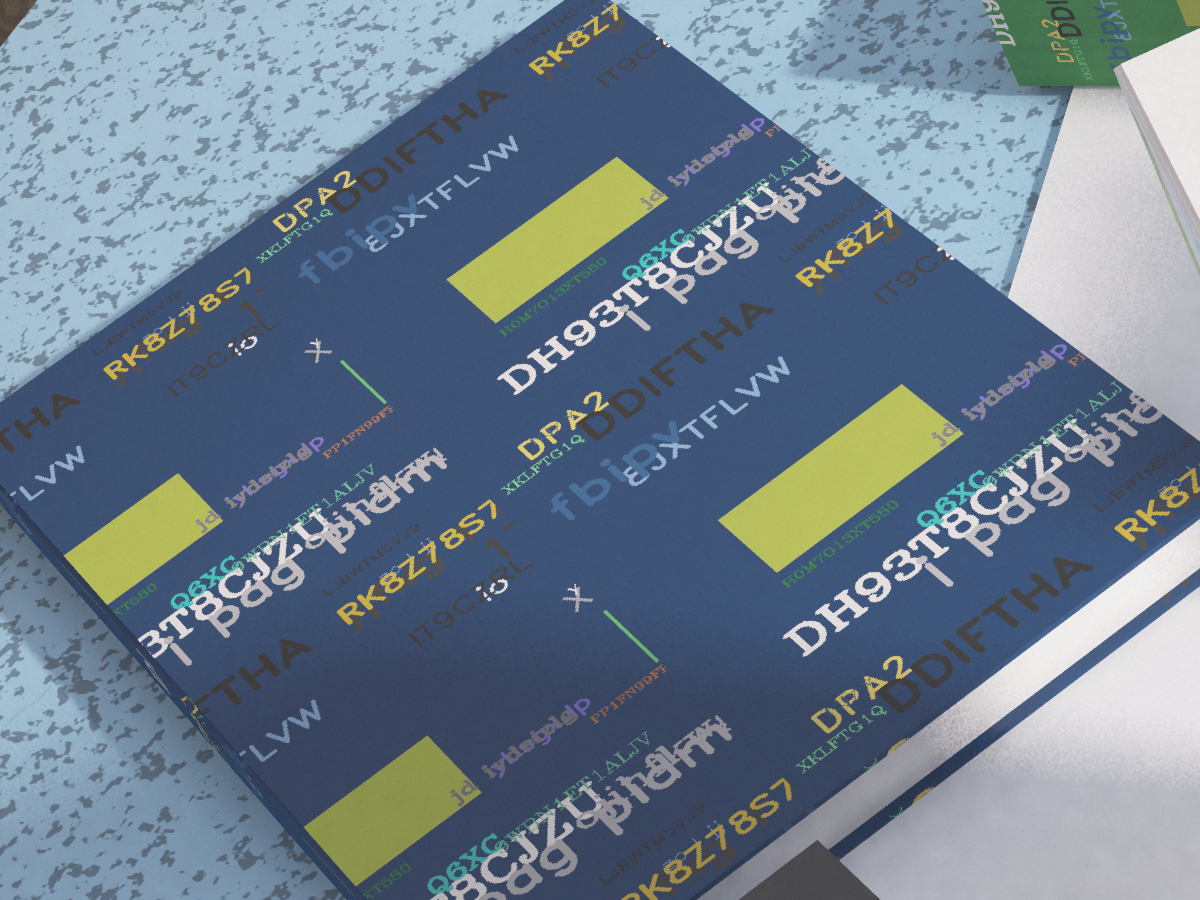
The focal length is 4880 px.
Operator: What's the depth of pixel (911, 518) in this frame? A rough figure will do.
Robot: Approx. 73 centimetres
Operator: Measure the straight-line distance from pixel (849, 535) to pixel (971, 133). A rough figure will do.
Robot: Approx. 11 centimetres
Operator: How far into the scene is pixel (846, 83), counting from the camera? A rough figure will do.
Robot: Approx. 84 centimetres
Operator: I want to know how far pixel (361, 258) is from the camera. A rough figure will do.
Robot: Approx. 83 centimetres
